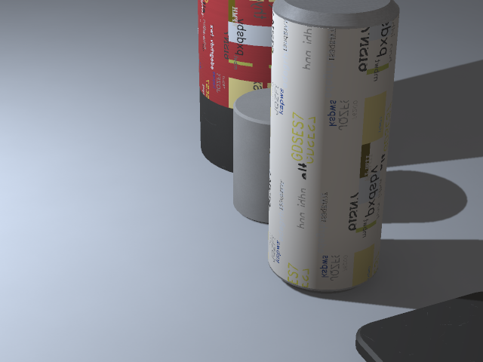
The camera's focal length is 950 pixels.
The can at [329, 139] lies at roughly 398 millimetres from the camera.
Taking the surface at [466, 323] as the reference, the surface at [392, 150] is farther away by 169 millimetres.
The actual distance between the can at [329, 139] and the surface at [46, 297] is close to 150 millimetres.
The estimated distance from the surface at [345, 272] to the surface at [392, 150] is 162 millimetres.
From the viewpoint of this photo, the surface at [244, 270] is 456 millimetres away.
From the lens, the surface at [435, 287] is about 443 millimetres away.
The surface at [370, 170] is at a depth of 411 millimetres.
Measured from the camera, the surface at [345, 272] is 430 millimetres away.
